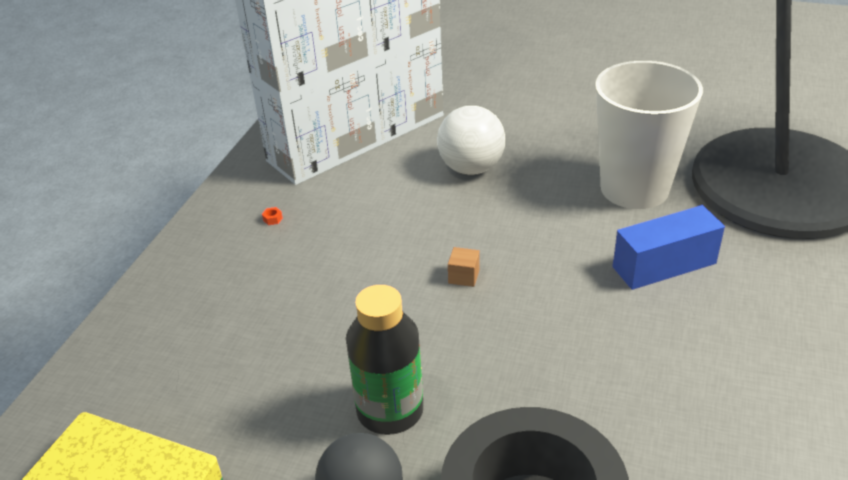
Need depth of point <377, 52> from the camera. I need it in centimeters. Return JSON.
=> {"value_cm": 84.7}
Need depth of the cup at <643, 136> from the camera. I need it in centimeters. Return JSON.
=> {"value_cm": 74.7}
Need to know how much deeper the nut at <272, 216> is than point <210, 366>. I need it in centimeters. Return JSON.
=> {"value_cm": 13.1}
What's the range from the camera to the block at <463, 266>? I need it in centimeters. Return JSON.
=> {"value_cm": 72.5}
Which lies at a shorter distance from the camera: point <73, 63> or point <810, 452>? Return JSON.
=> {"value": "point <810, 452>"}
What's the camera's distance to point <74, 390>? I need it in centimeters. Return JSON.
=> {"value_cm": 66.8}
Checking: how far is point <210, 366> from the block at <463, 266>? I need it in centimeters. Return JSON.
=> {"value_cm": 21.9}
